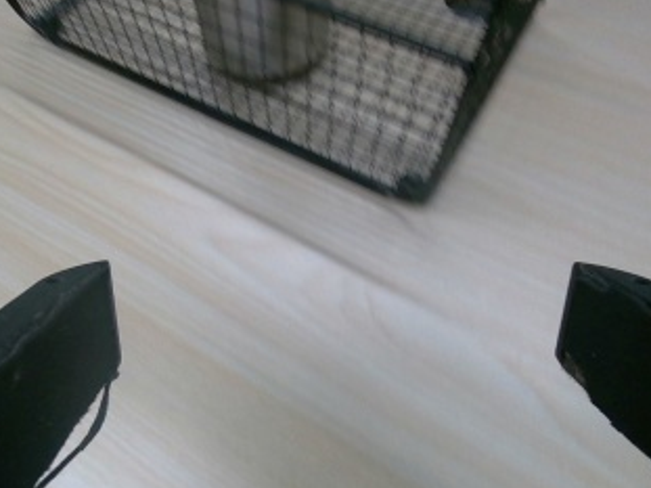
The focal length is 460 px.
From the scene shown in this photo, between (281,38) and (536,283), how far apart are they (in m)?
0.202

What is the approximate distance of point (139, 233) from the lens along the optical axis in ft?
0.829

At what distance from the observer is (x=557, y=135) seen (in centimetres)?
29.4

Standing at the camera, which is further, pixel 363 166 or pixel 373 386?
pixel 363 166

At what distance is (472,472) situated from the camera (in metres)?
0.202

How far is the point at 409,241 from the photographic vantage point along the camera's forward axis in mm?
255

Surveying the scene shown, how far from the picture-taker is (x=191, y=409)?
210mm

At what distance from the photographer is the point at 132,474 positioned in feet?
0.645

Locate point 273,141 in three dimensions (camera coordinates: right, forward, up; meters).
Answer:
(-0.032, 0.278, 0.063)

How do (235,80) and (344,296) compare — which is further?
(235,80)

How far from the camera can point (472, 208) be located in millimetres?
267

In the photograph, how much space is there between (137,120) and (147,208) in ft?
0.235

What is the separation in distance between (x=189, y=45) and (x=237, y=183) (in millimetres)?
108

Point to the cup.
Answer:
[260,36]

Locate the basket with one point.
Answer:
(413, 187)

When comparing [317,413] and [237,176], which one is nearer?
[317,413]

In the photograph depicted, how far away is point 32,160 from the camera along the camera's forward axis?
276mm

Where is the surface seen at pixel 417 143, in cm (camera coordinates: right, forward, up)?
(5.6, 28.5, 6.2)
